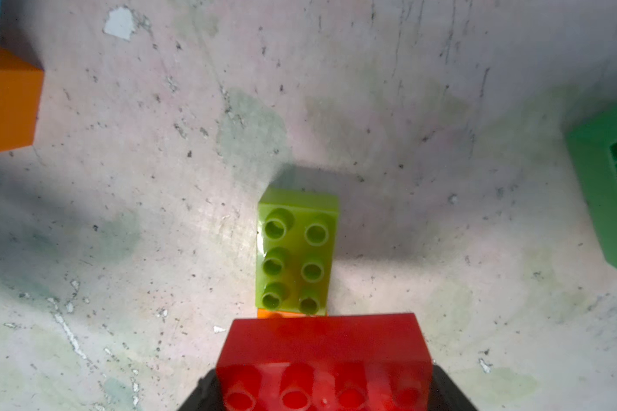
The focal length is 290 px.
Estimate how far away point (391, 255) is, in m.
0.14
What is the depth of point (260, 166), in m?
0.13
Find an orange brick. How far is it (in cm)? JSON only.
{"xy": [17, 78], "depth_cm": 10.8}
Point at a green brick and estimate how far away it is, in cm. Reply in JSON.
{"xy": [297, 215], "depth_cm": 10.2}
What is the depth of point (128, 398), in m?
0.18
